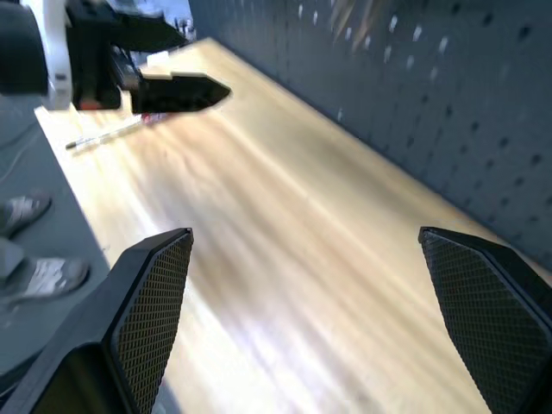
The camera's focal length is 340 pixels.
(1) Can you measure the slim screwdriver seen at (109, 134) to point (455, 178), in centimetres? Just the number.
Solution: 40.0
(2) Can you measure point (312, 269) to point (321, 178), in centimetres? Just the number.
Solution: 10.6
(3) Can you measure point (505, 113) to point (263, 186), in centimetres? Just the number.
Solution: 21.4
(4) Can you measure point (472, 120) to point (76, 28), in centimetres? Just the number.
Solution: 27.3
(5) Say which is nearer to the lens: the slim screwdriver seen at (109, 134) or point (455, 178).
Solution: point (455, 178)
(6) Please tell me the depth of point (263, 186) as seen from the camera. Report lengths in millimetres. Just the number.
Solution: 353
